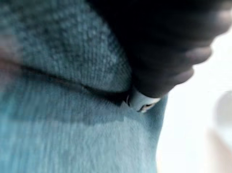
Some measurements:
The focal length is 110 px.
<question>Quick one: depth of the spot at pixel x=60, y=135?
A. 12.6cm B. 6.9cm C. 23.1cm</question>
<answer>B.</answer>
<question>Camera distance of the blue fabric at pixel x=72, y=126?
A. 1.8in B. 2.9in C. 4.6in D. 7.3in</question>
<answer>B.</answer>
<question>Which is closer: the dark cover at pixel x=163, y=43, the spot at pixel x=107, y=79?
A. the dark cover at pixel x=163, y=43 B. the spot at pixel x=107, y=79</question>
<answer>A.</answer>
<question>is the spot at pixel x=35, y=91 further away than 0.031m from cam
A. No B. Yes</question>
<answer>B.</answer>
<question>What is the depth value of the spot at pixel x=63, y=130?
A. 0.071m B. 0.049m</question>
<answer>A.</answer>
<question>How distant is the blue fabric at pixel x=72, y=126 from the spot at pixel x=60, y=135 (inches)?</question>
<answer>0.3in.</answer>
